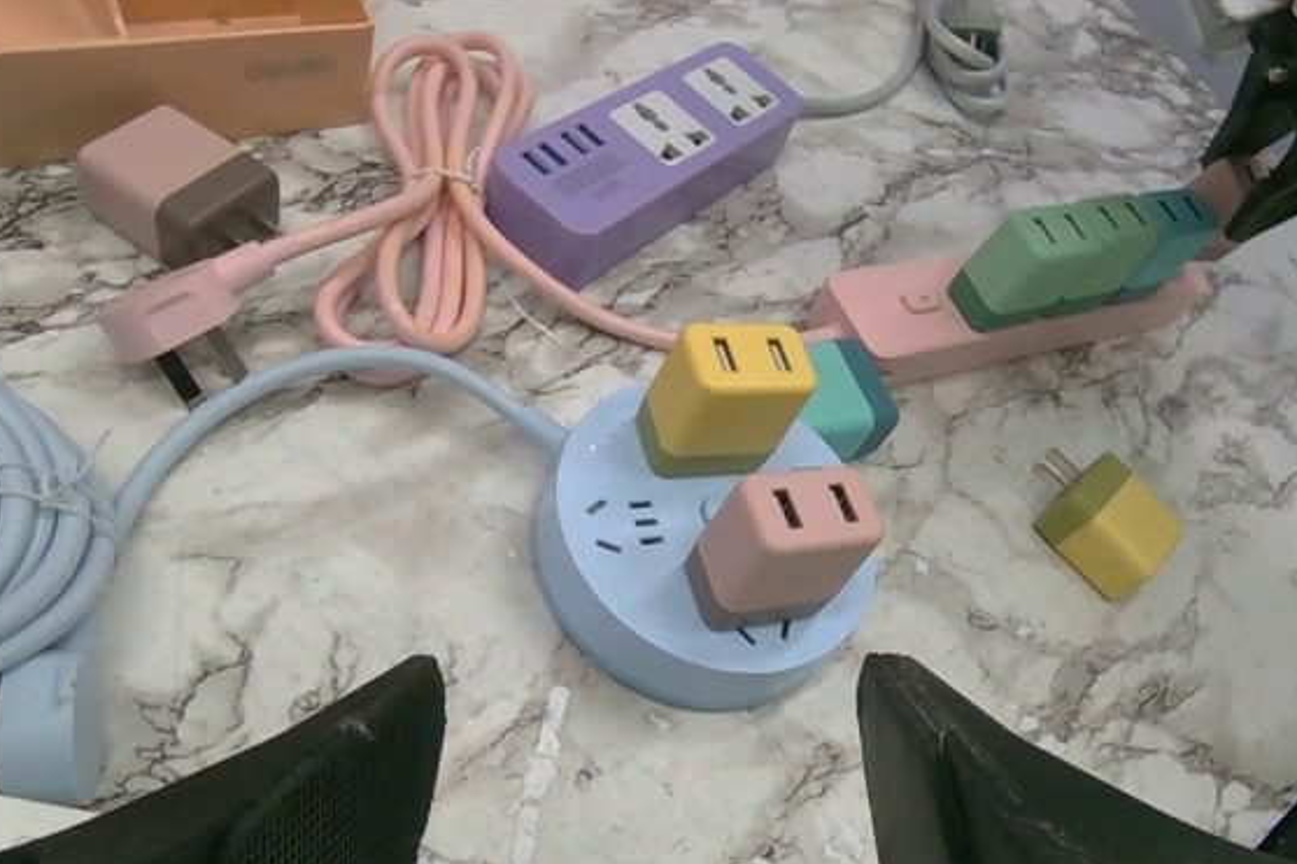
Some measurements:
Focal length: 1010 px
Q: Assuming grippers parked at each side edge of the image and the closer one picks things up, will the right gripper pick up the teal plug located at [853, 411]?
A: Yes
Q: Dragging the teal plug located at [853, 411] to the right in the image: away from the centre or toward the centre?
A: Away from the centre
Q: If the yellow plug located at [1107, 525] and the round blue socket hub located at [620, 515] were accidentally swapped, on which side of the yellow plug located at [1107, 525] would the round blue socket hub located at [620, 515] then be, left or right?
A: Right
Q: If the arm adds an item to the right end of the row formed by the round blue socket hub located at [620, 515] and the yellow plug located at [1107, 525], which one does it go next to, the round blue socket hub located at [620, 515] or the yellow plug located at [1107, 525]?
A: The yellow plug
